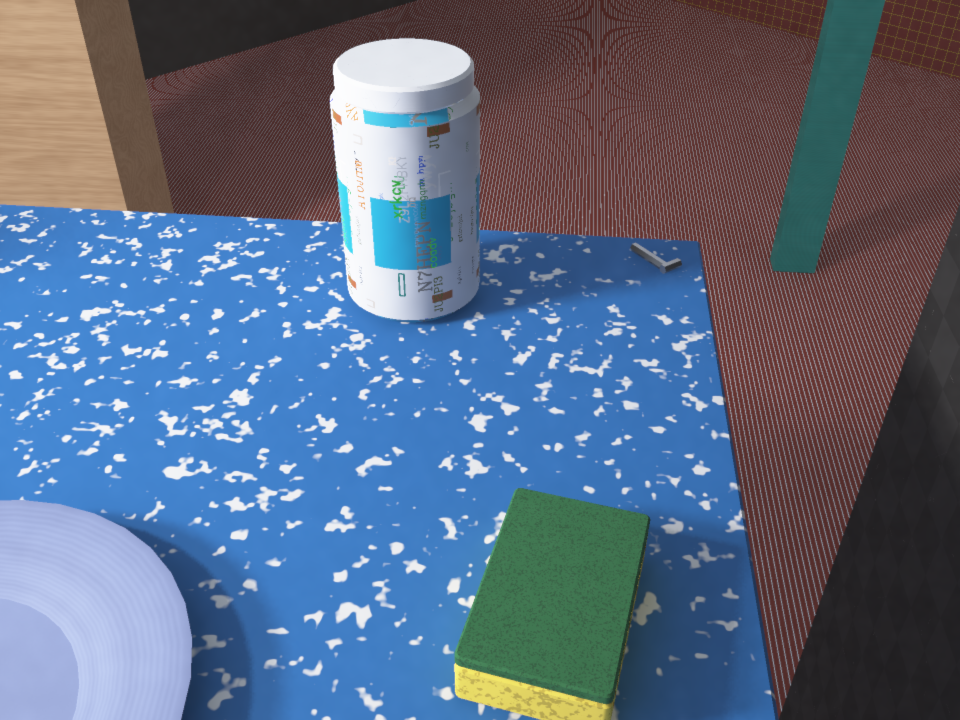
* **the sponge near <553, 609> distance from lens:** 381 millimeters.
* **point <281, 111> or the jar near <408, 176> in front:** The jar near <408, 176>.
* **lens-to-point <621, 273> distance:** 632 millimeters.
* **range delta point <512, 49> minus point <712, 457>:** 2841 millimeters.
